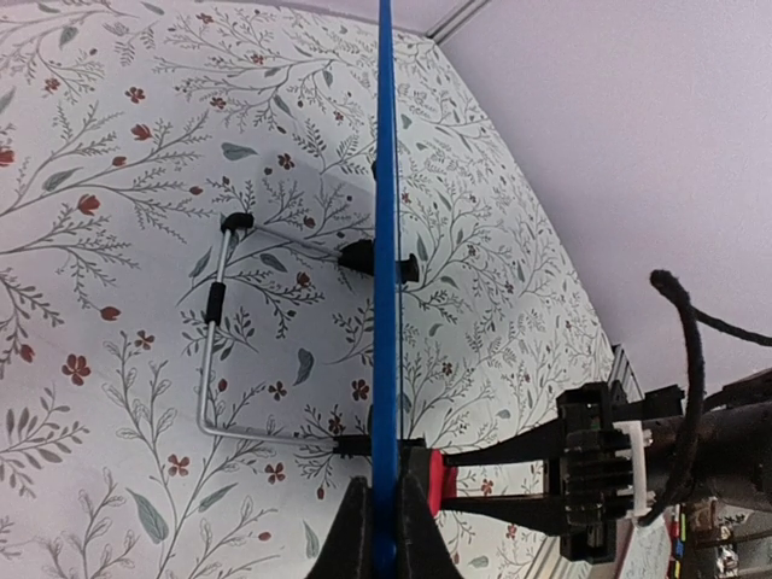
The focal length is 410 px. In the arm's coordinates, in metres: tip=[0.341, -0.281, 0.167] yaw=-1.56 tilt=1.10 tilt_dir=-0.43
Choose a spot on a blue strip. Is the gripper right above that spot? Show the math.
Blue strip: pixel (384, 380)
Spot straight below the gripper: (201, 477)
Error right in the picture ≈ -0.009 m, after correcting for the viewing angle (in raw pixels, the point is right of the landing spot)
Error up in the picture ≈ 0.026 m
Picture right, in the arm's axes = (cos(yaw), sin(yaw)) = (cos(-1.56), sin(-1.56)) = (0.011, -1.000)
Picture up, in the arm's axes = (-sin(yaw), cos(yaw)) = (1.000, 0.011)
Move = error right · picture right + error up · picture up = -0.009 · (0.011, -1.000) + 0.026 · (1.000, 0.011) = (0.026, 0.009) m
Goal = tip + move = (0.341, -0.281) + (0.026, 0.009) = (0.367, -0.272) m
Distance to move = √(0.026² + 0.009²) = 0.028 m
Lined up (within 0.02 m)? 0.028 ≥ 0.02, so no
